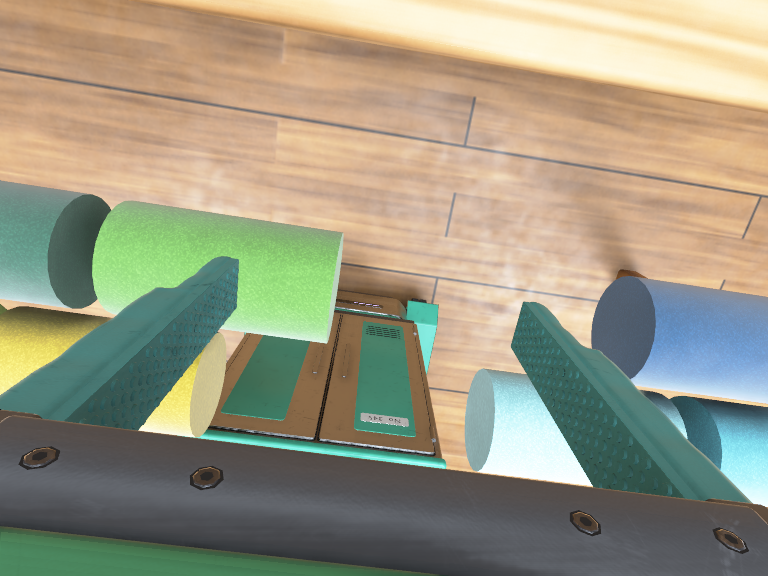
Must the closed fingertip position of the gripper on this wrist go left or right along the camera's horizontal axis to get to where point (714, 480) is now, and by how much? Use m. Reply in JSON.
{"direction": "right", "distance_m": 0.077}

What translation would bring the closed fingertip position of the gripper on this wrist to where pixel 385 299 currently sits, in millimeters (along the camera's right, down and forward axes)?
(6, 26, 1104)

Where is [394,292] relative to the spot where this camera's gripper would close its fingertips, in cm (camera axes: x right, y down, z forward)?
(3.5, 0.7, 120.0)

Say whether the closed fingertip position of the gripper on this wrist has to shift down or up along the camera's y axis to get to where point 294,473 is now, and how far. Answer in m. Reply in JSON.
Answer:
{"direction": "down", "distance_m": 0.022}

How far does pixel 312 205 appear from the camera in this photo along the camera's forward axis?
131.4cm

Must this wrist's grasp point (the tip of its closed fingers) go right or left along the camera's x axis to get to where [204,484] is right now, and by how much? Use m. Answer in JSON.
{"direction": "left", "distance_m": 0.024}

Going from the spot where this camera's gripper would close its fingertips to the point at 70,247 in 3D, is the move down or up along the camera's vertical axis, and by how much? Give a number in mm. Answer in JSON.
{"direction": "up", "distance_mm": 47}

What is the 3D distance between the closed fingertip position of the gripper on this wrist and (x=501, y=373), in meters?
0.370

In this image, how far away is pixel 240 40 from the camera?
1.168 m

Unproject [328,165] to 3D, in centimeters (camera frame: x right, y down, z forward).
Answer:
(-15.6, -34.5, 127.6)

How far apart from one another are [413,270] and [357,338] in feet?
1.378

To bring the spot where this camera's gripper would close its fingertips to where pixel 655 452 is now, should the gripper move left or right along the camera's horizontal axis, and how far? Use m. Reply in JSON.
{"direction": "right", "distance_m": 0.069}

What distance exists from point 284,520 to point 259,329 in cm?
40.7

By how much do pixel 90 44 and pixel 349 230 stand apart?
818mm

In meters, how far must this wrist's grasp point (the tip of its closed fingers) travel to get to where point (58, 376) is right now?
0.129

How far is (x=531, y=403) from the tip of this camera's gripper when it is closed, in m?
0.357

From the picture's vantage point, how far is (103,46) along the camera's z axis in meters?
1.170

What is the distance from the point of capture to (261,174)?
4.210 feet

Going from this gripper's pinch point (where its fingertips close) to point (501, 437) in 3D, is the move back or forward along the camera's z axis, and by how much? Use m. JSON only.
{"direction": "forward", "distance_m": 0.278}

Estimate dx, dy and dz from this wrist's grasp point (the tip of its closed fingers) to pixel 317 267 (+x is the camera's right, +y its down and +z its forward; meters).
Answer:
(-0.061, -0.027, 0.221)
